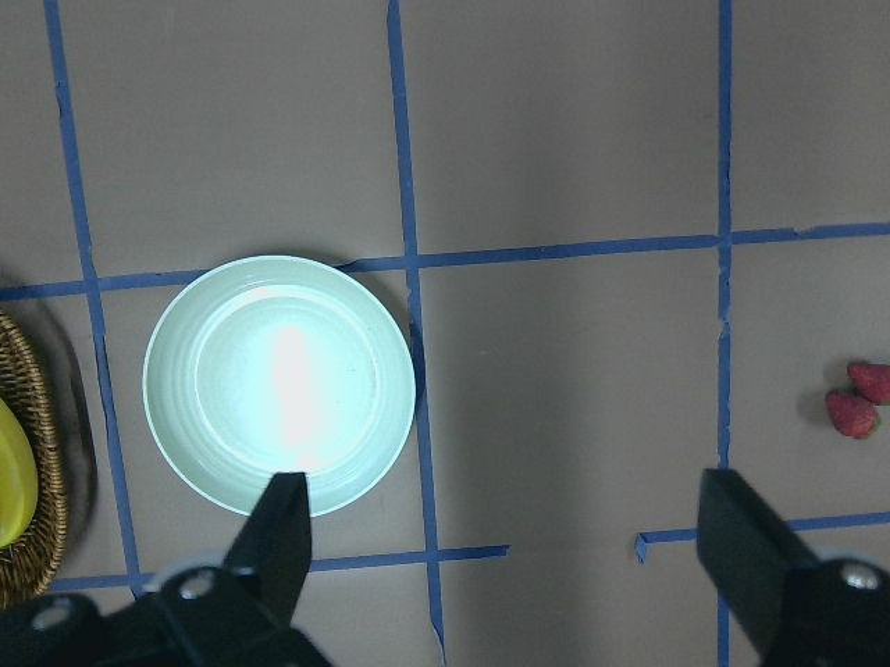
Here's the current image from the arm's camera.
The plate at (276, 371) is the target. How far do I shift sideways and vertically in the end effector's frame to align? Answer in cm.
15.5 to the left, then 6.1 down
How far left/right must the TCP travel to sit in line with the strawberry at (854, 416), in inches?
11.2 to the right
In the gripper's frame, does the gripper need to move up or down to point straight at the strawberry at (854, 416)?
down
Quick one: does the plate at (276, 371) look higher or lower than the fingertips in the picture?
higher
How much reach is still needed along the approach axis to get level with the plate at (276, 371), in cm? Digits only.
32.4
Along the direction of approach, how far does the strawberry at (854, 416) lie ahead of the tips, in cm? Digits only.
33.0
